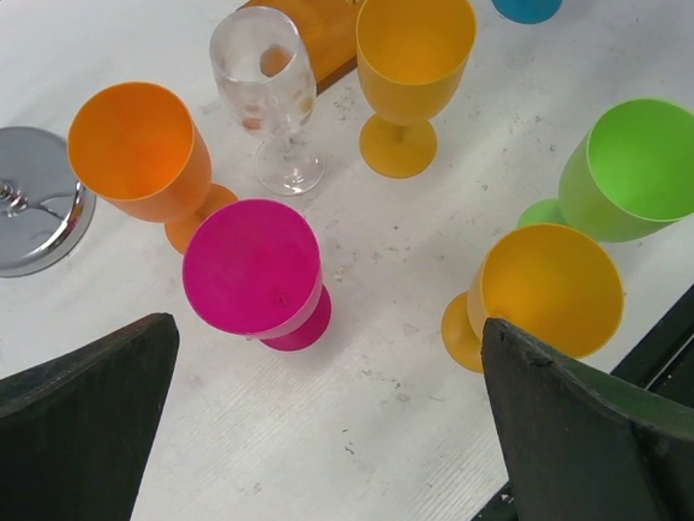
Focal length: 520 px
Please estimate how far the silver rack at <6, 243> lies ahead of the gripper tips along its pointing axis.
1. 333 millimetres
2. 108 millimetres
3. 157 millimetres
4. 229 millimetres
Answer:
4
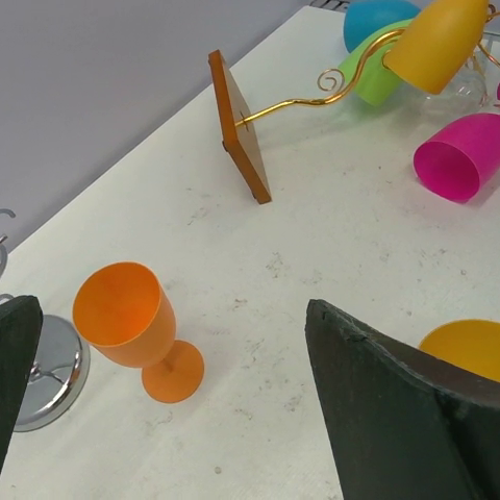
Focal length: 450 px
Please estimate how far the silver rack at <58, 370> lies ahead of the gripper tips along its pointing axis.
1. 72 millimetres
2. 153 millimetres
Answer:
2
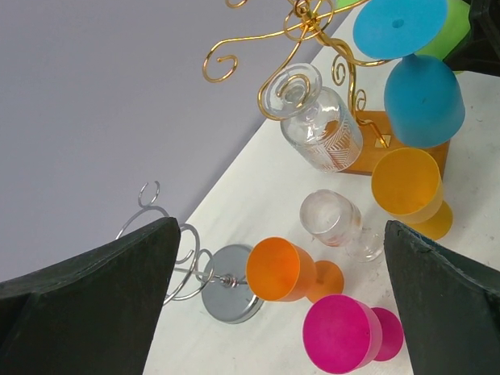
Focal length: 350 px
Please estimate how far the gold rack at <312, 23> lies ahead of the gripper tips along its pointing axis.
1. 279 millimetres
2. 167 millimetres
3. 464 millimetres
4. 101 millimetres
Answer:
1
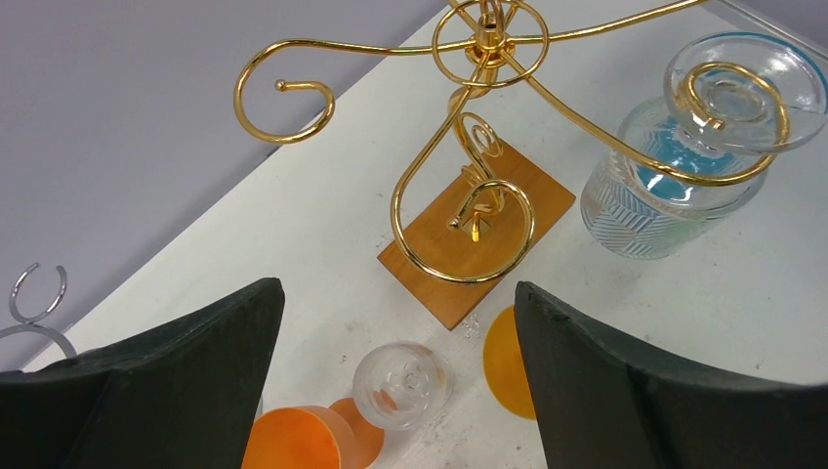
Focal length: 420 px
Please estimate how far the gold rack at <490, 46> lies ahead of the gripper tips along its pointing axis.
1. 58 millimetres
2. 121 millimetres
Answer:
2
